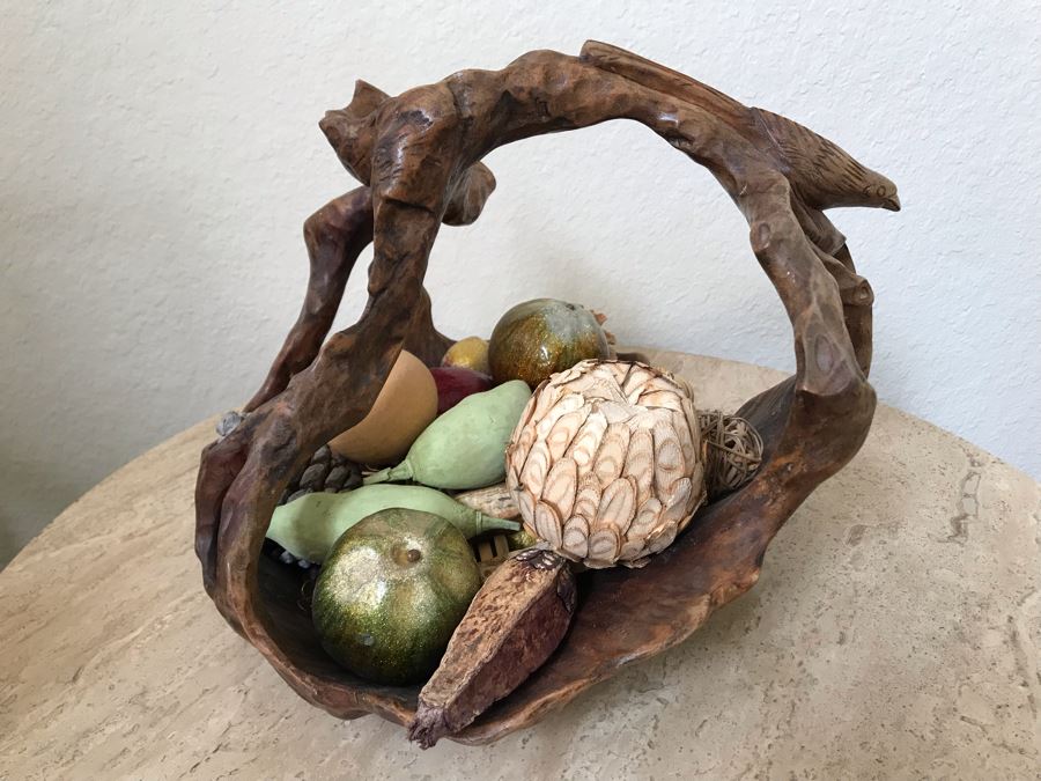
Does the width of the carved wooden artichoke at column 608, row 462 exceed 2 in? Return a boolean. True
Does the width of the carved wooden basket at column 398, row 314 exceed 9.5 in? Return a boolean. True
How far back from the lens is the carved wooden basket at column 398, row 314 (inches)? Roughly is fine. Close to 25 in.
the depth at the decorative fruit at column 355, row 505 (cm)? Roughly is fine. 69 cm from the camera.
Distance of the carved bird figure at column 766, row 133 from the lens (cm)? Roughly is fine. The carved bird figure at column 766, row 133 sits about 66 cm away.
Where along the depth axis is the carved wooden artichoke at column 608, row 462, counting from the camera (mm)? Around 630 mm.
